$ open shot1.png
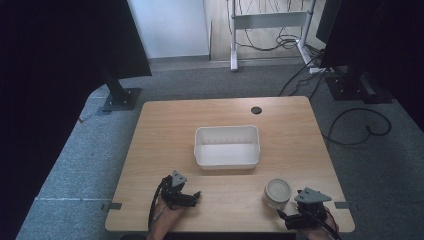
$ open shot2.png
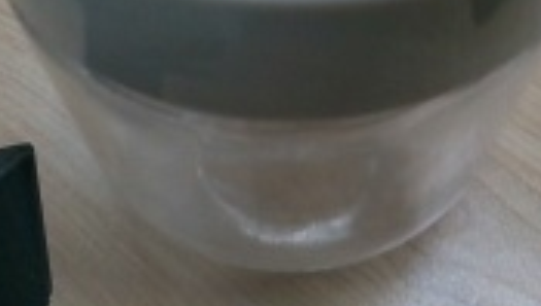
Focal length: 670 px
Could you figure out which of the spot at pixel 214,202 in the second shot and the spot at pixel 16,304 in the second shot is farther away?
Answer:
the spot at pixel 214,202 in the second shot
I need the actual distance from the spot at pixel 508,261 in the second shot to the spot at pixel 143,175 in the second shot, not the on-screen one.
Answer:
3.0 in
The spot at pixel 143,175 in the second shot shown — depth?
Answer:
5.5 in
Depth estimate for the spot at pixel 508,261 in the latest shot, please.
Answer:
5.3 in
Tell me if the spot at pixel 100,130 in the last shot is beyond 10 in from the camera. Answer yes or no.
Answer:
no
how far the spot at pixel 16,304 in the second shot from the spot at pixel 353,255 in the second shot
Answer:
2.8 in
